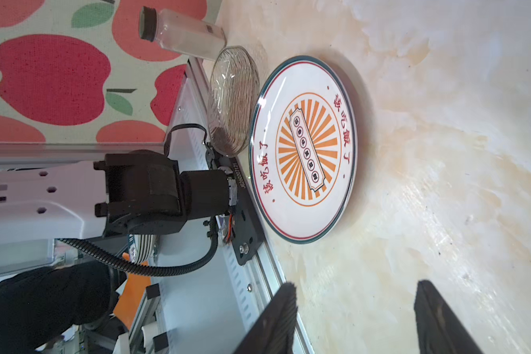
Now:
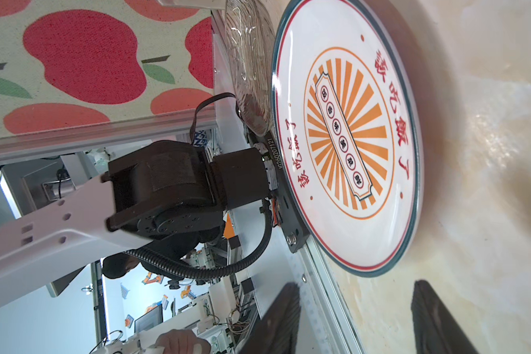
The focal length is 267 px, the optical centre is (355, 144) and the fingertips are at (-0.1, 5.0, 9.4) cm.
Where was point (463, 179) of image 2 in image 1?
[377, 162]
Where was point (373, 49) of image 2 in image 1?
[334, 94]
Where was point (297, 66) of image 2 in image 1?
[278, 103]
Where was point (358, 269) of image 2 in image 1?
[306, 239]
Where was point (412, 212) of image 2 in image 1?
[348, 185]
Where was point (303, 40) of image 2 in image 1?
[286, 87]
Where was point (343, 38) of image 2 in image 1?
[315, 87]
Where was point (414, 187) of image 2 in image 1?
[352, 169]
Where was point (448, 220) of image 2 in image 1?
[369, 190]
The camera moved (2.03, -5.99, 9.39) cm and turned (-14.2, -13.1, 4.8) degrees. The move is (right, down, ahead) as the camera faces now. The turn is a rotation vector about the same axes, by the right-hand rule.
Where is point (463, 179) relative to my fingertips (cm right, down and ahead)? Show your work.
Match in image 1: (377, 162)
Lens distortion: small
Without the rotation = (377, 162) rotated by (14.2, 13.1, -4.8) degrees = (441, 90)
Shift in y = 90 - 179 = -89 px
Pixels from centre = 90 - 144 = -54 px
Depth = (focal length * move down - pixels from centre * move ahead) / shift = (267 * (-5.99) - (-54) * 9.39) / (-89) = (-1599.33 - (-507.06)) / (-89) = -1092.27 / (-89) = 12.3 cm
Right of the camera = (x - centre x) * depth / focal length = (463 - 355) * 12.3 / 267 = 5.0 cm
Down from the camera = (y - centre y) * depth / focal length = (179 - 144) * 12.3 / 267 = 1.6 cm
Offset = (right, down, depth) - fingertips = (5.0, 1.6, 12.3) - (-0.1, 5.0, 9.4) = (5.1, -3.4, 2.9) cm
Between the fingers? no
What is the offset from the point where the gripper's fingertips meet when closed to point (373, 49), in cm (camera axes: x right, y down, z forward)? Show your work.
Match in image 1: (334, 94)
Lens distortion: small
Without the rotation = (334, 94) rotated by (14.2, 13.1, -4.8) degrees = (389, 19)
Shift in y = 19 - 49 = -30 px
Pixels from centre = 19 - 144 = -125 px
Depth = (focal length * move down - pixels from centre * move ahead) / shift = (267 * (-5.99) - (-125) * 9.39) / (-30) = (-1599.33 - (-1173.75)) / (-30) = -425.58 / (-30) = 14.2 cm
Right of the camera ≈ 1.0 cm
Down from the camera ≈ -4.8 cm
Offset = (right, down, depth) - fingertips = (1.0, -4.8, 14.2) - (-0.1, 5.0, 9.4) = (1.1, -9.8, 4.8) cm
Between the fingers? no
